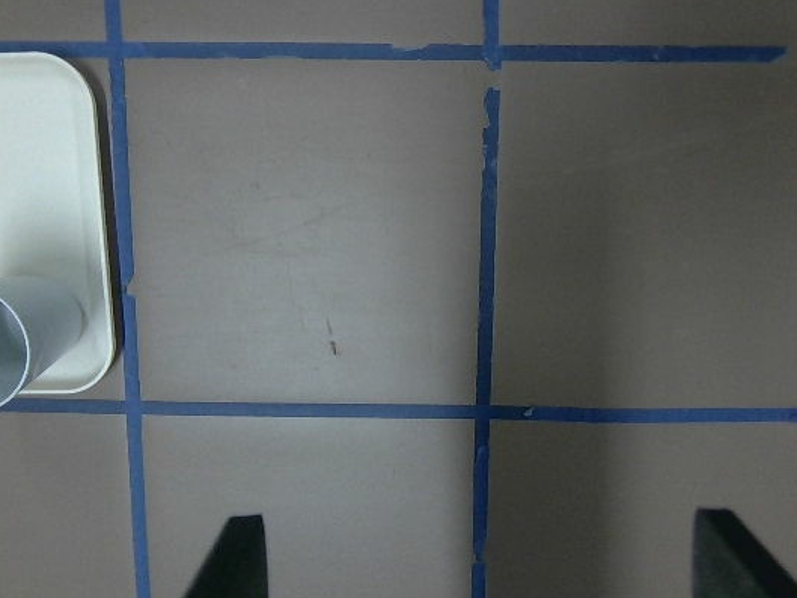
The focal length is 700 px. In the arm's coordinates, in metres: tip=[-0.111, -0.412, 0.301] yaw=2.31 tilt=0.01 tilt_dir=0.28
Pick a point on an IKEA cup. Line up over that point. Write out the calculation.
IKEA cup: at (3, 327)
Going straight down, the gripper lands at: (445, 306)
Error right in the picture: about -0.291 m
Error up in the picture: about -0.005 m
Picture right, in the arm's axes = (cos(yaw), sin(yaw)) = (cos(2.31), sin(2.31)) = (-0.674, 0.739)
Picture up, in the arm's axes = (-sin(yaw), cos(yaw)) = (-0.739, -0.674)
Move = error right * picture right + error up * picture up = -0.291 * (-0.674, 0.739) + (-0.005) * (-0.739, -0.674) = (0.200, -0.212) m
New position = tip + move = (-0.111, -0.412) + (0.200, -0.212) = (0.089, -0.624) m
Distance to move = sqrt(0.200^2 + (-0.212)^2) = 0.291 m
Lined up before the move (within 0.02 m)? 0.291 >= 0.02, so no
